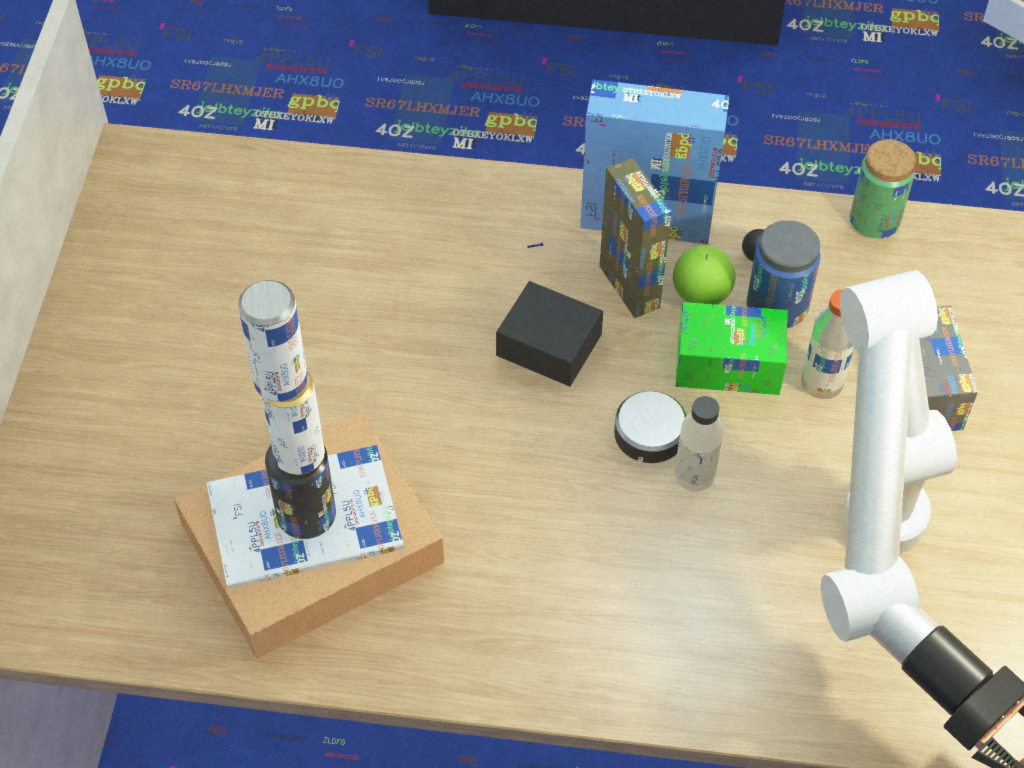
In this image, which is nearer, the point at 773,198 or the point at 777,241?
the point at 777,241

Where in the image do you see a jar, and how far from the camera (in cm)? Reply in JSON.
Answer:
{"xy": [785, 269], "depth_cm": 210.9}

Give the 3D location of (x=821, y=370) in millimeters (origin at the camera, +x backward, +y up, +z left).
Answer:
(-2104, 16, -365)

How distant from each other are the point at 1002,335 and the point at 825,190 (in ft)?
3.875

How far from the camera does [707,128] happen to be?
2.110m

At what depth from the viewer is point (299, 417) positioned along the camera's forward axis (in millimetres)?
1774

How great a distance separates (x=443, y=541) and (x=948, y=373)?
617 mm

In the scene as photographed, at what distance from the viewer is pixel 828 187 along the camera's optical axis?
10.986 feet

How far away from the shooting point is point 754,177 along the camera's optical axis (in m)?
3.362

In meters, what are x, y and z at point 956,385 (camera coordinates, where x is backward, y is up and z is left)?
(-2.062, -0.002, -0.514)

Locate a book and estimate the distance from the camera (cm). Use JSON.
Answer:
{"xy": [286, 555], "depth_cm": 194.8}

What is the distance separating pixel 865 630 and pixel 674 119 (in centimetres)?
65.9

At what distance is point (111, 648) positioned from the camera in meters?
1.959

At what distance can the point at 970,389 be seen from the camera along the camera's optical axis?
6.755 ft

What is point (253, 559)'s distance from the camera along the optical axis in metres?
1.945

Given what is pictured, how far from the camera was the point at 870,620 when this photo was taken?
1820 millimetres

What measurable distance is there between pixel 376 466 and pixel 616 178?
442 millimetres

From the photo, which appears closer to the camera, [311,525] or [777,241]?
[311,525]

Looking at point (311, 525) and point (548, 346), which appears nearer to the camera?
point (311, 525)
